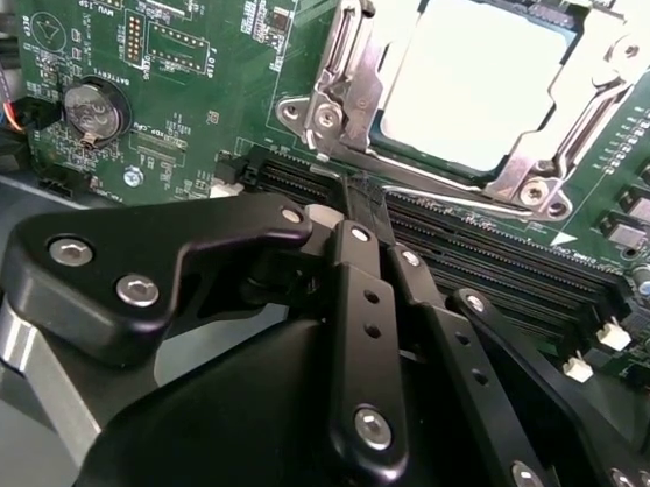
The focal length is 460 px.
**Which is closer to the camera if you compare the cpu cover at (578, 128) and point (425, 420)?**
Point (425, 420) is nearer the lens.

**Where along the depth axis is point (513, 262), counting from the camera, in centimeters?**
About 16.9cm.

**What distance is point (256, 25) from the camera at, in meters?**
The depth is 0.136m.

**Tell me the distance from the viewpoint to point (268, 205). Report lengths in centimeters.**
I'd estimate 11.5cm.

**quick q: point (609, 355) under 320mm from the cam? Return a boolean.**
true

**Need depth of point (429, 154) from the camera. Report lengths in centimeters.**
About 14.2cm.

